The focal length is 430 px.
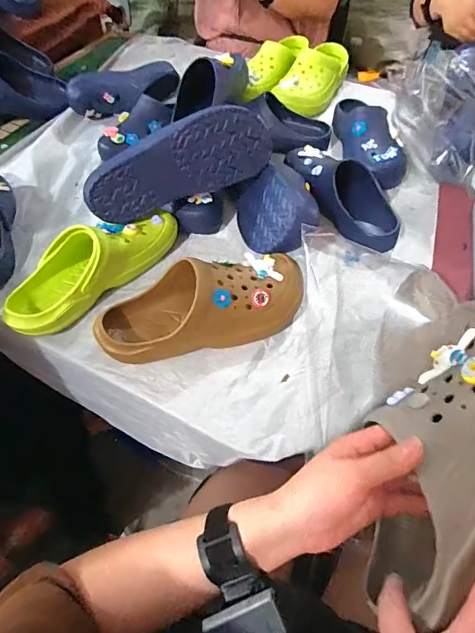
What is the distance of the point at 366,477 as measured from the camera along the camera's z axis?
1.065ft

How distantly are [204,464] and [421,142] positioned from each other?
748 millimetres

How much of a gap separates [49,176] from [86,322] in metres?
0.400

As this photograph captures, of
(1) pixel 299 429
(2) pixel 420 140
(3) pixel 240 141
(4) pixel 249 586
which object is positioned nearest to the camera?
(4) pixel 249 586

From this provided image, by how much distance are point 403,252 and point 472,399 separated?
0.432 m

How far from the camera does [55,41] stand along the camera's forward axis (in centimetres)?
118.3

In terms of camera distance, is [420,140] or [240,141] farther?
[420,140]

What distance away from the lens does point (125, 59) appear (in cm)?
123.6

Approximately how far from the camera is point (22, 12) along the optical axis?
1.148 metres

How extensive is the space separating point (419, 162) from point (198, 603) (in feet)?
2.737

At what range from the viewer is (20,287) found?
24.92 inches

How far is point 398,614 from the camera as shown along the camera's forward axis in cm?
32.4

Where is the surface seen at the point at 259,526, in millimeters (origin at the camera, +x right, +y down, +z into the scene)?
(16, 161, 336)

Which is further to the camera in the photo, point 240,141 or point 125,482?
point 125,482

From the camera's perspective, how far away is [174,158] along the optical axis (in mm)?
642

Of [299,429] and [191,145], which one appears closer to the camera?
[299,429]

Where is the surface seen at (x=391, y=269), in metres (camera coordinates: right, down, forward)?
(0.245, -0.075, 0.701)

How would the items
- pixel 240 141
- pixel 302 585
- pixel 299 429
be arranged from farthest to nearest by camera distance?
pixel 240 141 > pixel 302 585 > pixel 299 429

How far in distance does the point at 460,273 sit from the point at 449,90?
41.9 centimetres

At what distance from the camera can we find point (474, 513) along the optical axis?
323 millimetres

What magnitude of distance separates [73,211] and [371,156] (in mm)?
566

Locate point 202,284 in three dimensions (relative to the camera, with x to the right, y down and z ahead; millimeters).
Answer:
(-46, -42, 562)

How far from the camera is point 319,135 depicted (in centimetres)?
89.3
